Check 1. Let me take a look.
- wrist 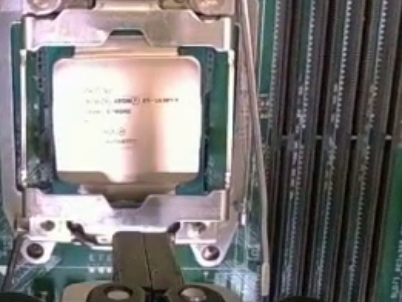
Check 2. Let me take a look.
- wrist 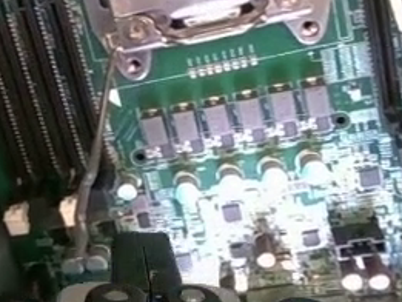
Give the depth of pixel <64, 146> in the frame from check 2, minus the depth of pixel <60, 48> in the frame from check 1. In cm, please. 3.8 centimeters
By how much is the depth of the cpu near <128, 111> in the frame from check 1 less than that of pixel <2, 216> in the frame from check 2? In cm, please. 4.8 centimeters
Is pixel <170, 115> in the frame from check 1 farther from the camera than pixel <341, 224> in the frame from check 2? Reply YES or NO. NO
